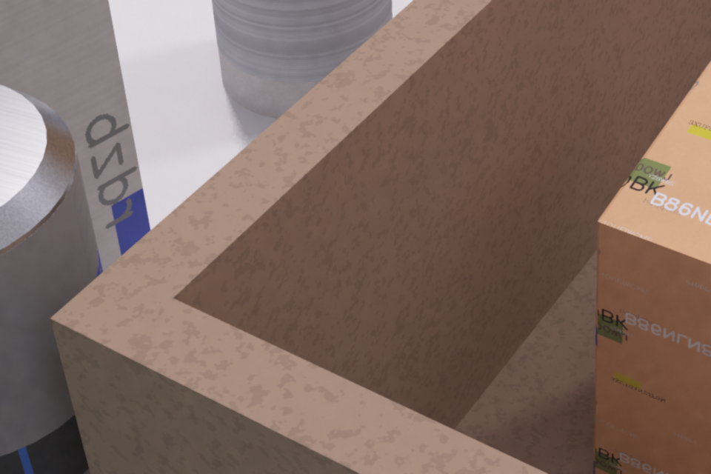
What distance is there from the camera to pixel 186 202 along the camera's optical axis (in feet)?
0.801

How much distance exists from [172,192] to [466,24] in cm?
17.5

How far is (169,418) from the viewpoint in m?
0.221

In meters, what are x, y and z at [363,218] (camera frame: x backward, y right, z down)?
(-0.273, 0.001, -0.003)

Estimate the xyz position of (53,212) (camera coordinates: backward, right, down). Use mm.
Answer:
(-229, -48, -4)

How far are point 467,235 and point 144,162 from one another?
158 millimetres

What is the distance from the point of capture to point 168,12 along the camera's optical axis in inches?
20.16

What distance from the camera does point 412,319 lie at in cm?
31.0

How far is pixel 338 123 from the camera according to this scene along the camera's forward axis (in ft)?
0.850

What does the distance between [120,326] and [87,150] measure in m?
0.156

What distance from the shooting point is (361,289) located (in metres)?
0.284

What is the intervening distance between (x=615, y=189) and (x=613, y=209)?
12.7cm

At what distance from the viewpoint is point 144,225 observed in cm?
39.9

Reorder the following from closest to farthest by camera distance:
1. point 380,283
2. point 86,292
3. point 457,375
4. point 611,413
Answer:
point 86,292 → point 380,283 → point 611,413 → point 457,375

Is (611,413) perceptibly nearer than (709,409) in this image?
No

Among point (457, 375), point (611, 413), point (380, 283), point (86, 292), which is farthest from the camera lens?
point (457, 375)

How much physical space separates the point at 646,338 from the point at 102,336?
0.393 feet

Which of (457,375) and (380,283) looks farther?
(457,375)

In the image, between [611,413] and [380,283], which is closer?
[380,283]

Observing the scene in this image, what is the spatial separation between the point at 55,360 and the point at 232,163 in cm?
4.6

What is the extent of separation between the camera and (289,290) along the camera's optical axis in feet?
0.847

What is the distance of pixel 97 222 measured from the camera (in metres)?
0.385

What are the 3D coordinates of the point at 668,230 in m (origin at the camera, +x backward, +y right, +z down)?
(-0.270, 0.059, -0.001)
